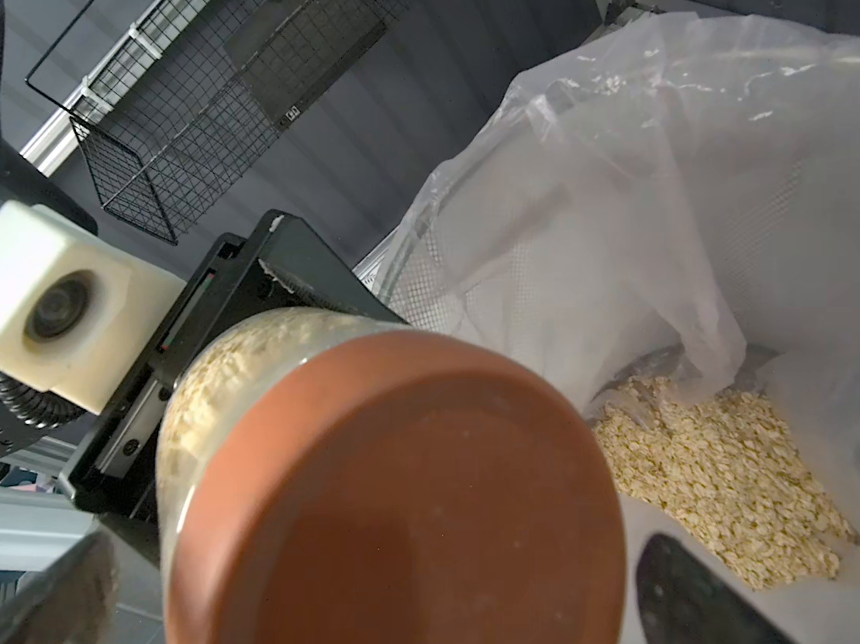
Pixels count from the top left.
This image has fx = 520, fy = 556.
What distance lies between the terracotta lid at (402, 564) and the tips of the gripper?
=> 2.6 cm
